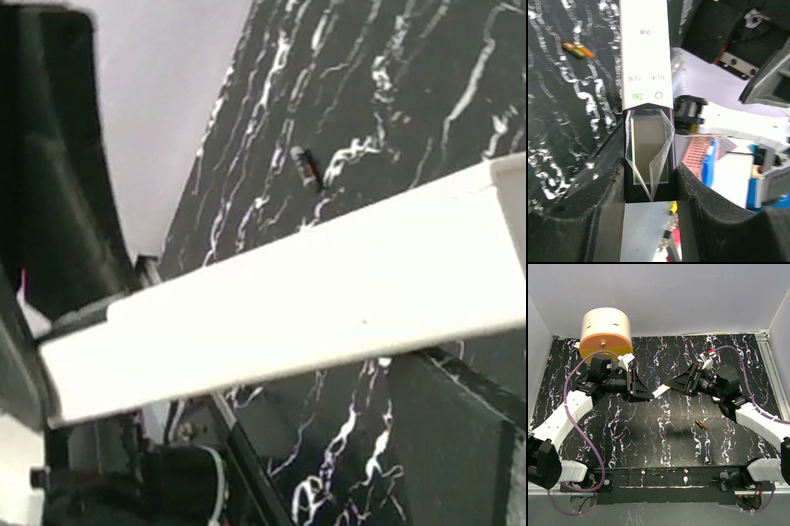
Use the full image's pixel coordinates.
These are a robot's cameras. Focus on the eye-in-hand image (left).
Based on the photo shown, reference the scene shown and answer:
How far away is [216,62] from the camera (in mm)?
775

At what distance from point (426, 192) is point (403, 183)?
377 millimetres

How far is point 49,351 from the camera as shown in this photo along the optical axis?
0.19 metres

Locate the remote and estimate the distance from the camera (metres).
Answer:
(312, 298), 0.135 metres

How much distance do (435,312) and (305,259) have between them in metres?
0.03

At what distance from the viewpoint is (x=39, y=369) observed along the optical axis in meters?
0.20

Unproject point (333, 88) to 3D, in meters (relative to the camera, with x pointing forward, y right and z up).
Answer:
(0.584, 0.050, 0.128)

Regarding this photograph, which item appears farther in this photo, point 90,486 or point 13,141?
point 90,486

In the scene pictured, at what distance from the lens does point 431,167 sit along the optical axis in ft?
1.54

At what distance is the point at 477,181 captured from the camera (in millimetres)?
112

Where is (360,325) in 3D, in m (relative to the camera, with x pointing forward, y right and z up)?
(0.129, 0.015, -0.010)

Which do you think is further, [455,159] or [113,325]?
[455,159]

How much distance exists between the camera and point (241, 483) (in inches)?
22.69

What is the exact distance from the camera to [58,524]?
0.51m

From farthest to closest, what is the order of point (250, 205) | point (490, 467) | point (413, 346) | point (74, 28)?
point (250, 205) → point (74, 28) → point (413, 346) → point (490, 467)

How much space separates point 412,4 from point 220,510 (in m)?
0.37

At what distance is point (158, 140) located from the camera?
2.590 feet

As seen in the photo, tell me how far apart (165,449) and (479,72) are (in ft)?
1.10
